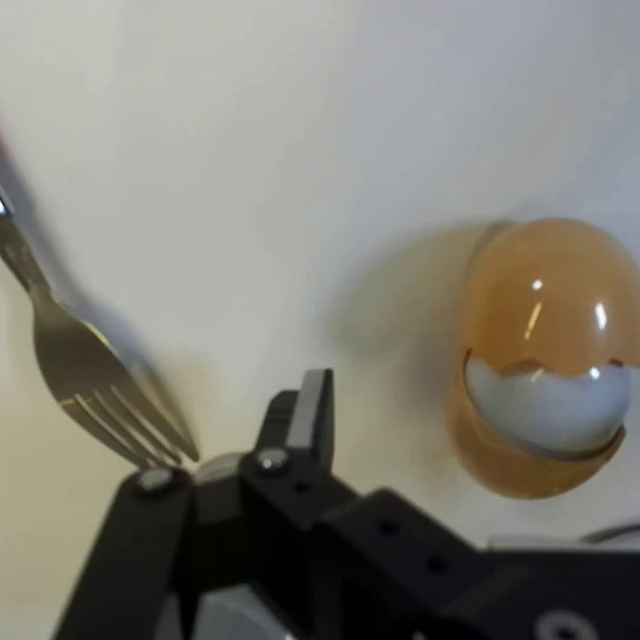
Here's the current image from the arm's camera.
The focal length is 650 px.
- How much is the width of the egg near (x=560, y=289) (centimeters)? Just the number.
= 3.5
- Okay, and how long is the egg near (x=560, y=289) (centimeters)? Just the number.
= 6.7
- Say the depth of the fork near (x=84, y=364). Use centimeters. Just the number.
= 18.4
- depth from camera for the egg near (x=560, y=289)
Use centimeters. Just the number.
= 14.1
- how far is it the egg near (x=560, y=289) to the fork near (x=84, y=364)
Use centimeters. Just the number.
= 13.1
